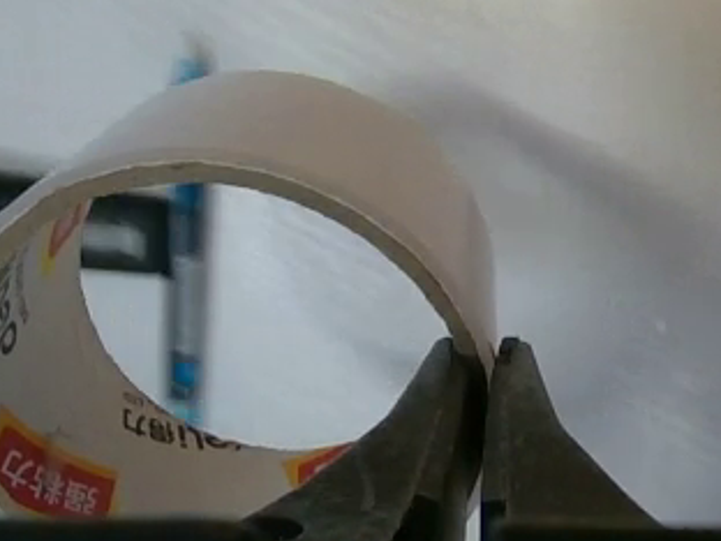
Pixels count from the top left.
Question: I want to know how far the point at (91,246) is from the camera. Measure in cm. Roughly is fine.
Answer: 28cm

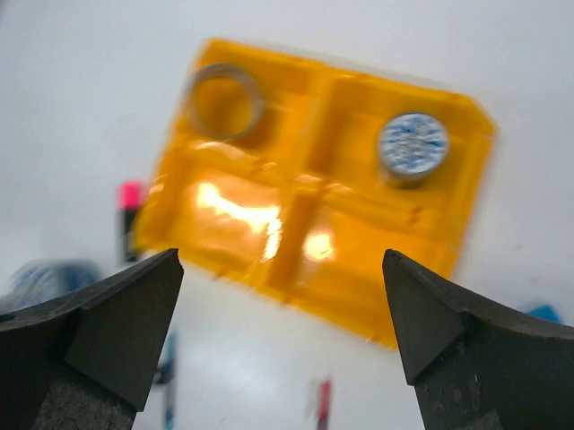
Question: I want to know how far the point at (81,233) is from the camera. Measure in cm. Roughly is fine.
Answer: 48cm

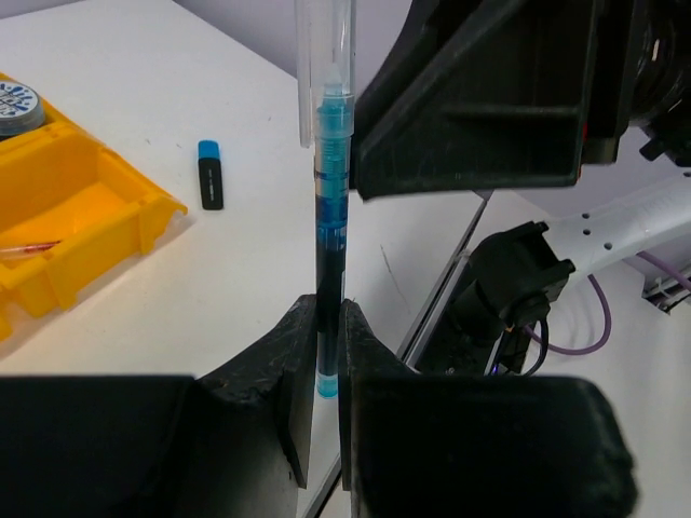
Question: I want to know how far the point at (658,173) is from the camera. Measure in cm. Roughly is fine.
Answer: 57cm

